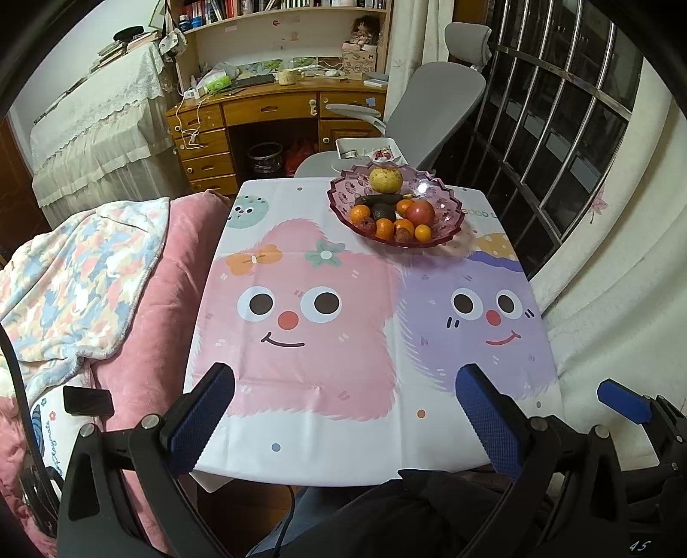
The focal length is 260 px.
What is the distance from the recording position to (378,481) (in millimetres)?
292

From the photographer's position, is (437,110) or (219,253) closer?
(219,253)

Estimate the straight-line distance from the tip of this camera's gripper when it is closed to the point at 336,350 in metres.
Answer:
0.271

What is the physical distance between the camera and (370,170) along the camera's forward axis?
56.4 centimetres

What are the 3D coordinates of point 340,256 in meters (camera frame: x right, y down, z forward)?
(-0.004, -0.066, 0.494)

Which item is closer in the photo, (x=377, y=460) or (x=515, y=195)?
(x=377, y=460)

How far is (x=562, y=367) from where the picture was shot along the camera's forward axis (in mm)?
355

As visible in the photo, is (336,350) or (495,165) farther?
(495,165)

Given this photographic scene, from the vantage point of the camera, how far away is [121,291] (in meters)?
0.568

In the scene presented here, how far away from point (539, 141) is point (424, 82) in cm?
48.5

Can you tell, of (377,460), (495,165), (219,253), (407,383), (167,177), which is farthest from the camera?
(167,177)

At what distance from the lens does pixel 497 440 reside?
6.9 cm

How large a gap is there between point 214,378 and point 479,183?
1026 millimetres

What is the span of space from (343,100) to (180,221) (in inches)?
36.39

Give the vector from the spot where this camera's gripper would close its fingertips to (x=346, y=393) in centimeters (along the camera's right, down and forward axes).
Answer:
(0.7, 11.2, 23.0)

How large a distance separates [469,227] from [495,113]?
516 millimetres

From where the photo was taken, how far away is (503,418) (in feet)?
0.223

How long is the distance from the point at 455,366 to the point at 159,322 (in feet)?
2.169

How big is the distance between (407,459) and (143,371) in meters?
0.586

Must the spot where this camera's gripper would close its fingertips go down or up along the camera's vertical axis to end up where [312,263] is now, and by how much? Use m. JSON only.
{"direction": "up", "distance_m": 0.087}

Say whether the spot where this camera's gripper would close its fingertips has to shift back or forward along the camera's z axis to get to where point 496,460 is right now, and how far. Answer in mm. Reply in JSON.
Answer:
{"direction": "back", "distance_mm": 65}

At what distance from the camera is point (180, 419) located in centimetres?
7.0

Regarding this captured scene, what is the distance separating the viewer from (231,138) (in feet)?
3.902

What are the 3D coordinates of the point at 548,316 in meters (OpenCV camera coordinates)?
(0.437, 0.054, 0.437)

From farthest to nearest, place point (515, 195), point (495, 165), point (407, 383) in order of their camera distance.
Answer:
point (495, 165) > point (515, 195) > point (407, 383)

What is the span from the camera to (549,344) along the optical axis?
399 millimetres

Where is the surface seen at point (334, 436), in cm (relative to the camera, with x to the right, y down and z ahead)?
(-1.0, 20.0, 32.7)
